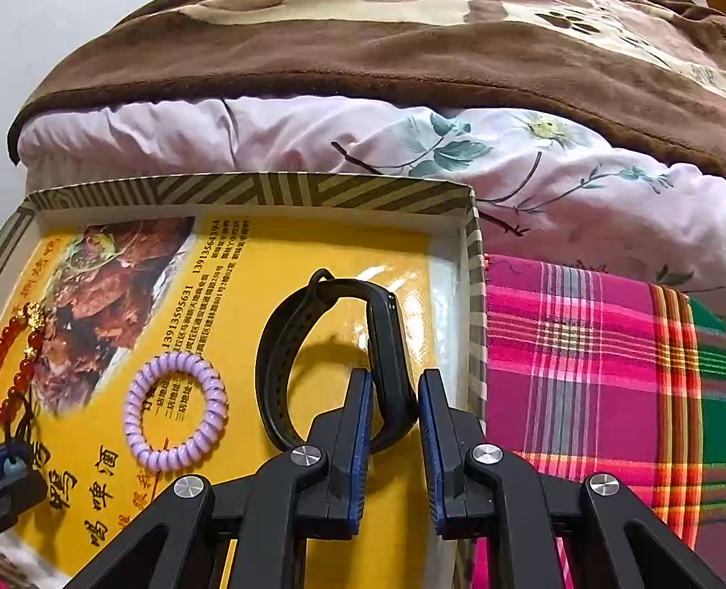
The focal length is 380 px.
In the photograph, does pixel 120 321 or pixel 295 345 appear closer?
pixel 295 345

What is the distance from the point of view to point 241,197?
0.190 m

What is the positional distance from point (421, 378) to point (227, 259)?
0.125 meters

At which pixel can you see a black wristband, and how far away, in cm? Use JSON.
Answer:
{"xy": [326, 360], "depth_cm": 15.8}

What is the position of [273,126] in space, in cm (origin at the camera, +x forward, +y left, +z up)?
(35.2, 9.2, 16.8)

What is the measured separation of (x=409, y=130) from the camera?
1.070ft

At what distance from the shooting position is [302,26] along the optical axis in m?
0.494

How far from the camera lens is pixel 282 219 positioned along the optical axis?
0.195 metres

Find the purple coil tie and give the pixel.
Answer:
[176,416]

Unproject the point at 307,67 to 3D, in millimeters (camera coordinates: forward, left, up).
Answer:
(390, 70, 265)

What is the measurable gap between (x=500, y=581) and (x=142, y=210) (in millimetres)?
249

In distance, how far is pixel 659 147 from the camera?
31.6 centimetres

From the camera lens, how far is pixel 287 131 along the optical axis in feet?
1.141

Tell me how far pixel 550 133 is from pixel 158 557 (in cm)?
38.8

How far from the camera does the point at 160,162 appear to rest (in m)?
0.398

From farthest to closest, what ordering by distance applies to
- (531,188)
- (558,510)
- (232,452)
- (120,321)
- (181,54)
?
(181,54)
(531,188)
(120,321)
(232,452)
(558,510)

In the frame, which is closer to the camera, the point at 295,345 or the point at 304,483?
the point at 304,483

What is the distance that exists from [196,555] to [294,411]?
9.4cm

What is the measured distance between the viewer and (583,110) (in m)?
0.346
